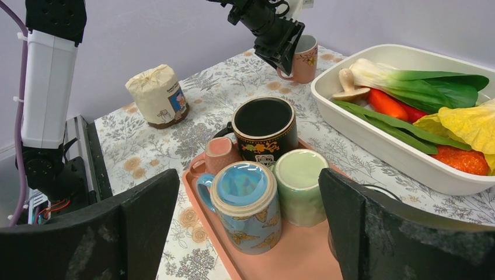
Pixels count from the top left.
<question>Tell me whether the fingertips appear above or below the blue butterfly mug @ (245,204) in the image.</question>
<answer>Above</answer>
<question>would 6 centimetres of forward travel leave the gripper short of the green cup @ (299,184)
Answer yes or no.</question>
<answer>Yes</answer>
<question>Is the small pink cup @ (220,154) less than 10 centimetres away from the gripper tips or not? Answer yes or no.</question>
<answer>No</answer>
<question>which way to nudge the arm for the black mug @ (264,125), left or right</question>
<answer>Right</answer>
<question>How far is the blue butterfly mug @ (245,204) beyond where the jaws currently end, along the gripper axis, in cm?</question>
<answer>5 centimetres</answer>
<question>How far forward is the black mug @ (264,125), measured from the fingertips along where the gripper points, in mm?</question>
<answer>188 millimetres</answer>
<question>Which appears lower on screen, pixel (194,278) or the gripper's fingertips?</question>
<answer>Pixel (194,278)</answer>
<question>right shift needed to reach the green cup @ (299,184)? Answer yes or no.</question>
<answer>Yes</answer>
